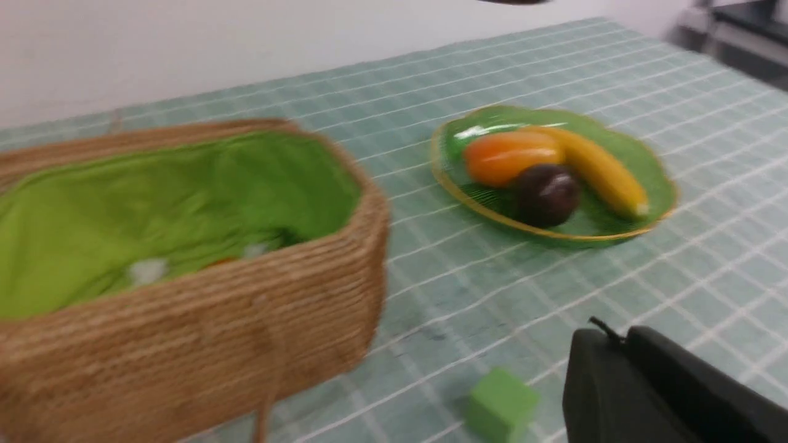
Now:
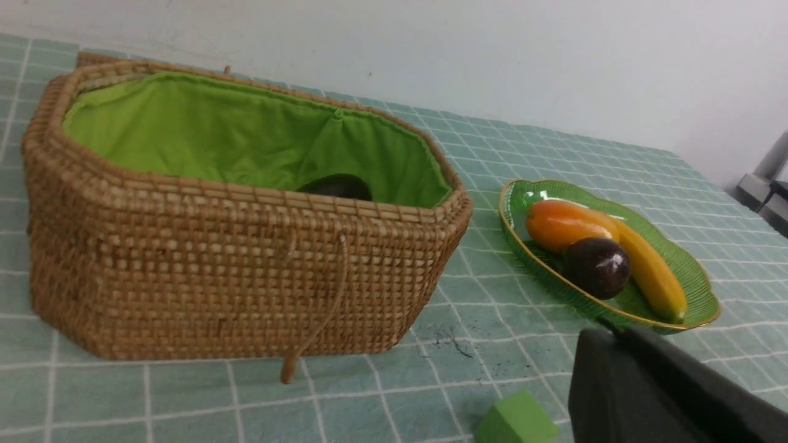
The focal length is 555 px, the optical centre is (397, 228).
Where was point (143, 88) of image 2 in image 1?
[12, 201]
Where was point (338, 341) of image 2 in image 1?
[304, 377]
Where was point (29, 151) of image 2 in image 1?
out of view
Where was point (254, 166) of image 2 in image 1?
[166, 223]
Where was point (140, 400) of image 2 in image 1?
out of view
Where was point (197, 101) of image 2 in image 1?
[79, 186]
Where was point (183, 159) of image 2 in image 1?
[92, 244]
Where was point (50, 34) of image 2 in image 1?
out of view
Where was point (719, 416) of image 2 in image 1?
on the gripper
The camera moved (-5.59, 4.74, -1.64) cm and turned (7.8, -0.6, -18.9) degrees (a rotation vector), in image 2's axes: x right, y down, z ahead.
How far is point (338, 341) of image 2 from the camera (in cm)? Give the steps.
In image 1: (304, 377)
Lens distortion: small
Without the rotation = (304, 377) rotated by (-7.8, 0.6, 18.9) degrees = (248, 420)
Disparity in x = 248 − 338 = -90 px
Pixels from centre = 248 − 397 = -149 px
Depth = (focal length × move right − pixels from centre × move ahead) ÷ disparity = (555 × (-5.59) − (-149) × (-1.64)) ÷ (-90) = (-3102.45 − 244.36) ÷ (-90) = -3346.81 ÷ (-90) = 37.2 cm
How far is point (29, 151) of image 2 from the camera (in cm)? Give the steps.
In image 1: out of view, so can't triangulate
Depth ≈ 27.5 cm
